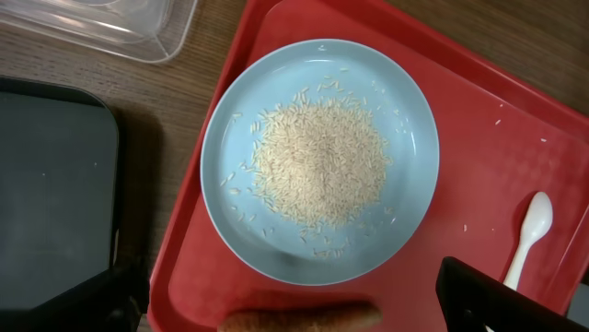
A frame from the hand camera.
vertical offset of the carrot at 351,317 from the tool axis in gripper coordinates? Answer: 15.7 cm down
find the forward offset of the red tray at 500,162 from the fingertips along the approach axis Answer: Roughly 18.2 cm
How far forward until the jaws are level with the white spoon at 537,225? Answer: Roughly 16.7 cm
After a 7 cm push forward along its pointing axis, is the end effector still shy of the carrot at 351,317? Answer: Yes
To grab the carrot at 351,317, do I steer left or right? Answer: Right
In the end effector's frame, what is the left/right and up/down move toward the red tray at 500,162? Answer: 19.4 cm right, 4.7 cm down
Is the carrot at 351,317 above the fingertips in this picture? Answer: No
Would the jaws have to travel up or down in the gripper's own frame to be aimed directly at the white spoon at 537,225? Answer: Down
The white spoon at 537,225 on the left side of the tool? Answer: No
